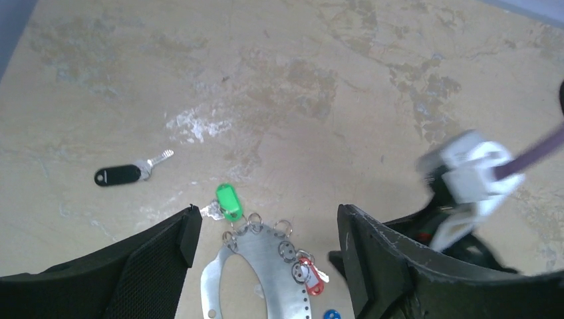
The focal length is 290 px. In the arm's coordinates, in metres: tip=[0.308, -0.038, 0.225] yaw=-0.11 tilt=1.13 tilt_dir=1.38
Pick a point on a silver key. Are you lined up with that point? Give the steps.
Silver key: at (145, 165)
Spot straight below the gripper: (246, 228)
Error right in the image ≈ -0.122 m
Error up in the image ≈ 0.069 m
Image right, in the arm's axes = (cos(yaw), sin(yaw)) = (cos(-0.11), sin(-0.11)) = (0.994, -0.110)
Image up, in the arm's axes = (-sin(yaw), cos(yaw)) = (0.110, 0.994)
Move = error right * image right + error up * image up = -0.122 * (0.994, -0.110) + 0.069 * (0.110, 0.994) = (-0.114, 0.082) m
Goal = tip + move = (0.308, -0.038) + (-0.114, 0.082) = (0.194, 0.044) m
Length of the move = sqrt((-0.114)^2 + 0.082^2) = 0.140 m
Lined up (within 0.02 m)? 0.140 >= 0.02, so no
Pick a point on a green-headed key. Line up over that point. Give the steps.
Green-headed key: at (229, 205)
Spot straight below the gripper: (246, 228)
Error right in the image ≈ -0.022 m
Error up in the image ≈ 0.025 m
Image right, in the arm's axes = (cos(yaw), sin(yaw)) = (cos(-0.11), sin(-0.11)) = (0.994, -0.110)
Image up, in the arm's axes = (-sin(yaw), cos(yaw)) = (0.110, 0.994)
Move = error right * image right + error up * image up = -0.022 * (0.994, -0.110) + 0.025 * (0.110, 0.994) = (-0.019, 0.027) m
Goal = tip + move = (0.308, -0.038) + (-0.019, 0.027) = (0.289, -0.011) m
Length of the move = sqrt((-0.019)^2 + 0.027^2) = 0.033 m
Already lined up (within 0.02 m)? 0.033 >= 0.02, so no
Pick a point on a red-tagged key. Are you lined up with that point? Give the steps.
Red-tagged key: at (314, 282)
Spot straight below the gripper: (246, 228)
Error right in the image ≈ 0.083 m
Error up in the image ≈ -0.063 m
Image right, in the arm's axes = (cos(yaw), sin(yaw)) = (cos(-0.11), sin(-0.11)) = (0.994, -0.110)
Image up, in the arm's axes = (-sin(yaw), cos(yaw)) = (0.110, 0.994)
Move = error right * image right + error up * image up = 0.083 * (0.994, -0.110) + (-0.063) * (0.110, 0.994) = (0.076, -0.072) m
Goal = tip + move = (0.308, -0.038) + (0.076, -0.072) = (0.384, -0.110) m
Length of the move = sqrt(0.076^2 + (-0.072)^2) = 0.105 m
Lined up (within 0.02 m)? 0.105 >= 0.02, so no
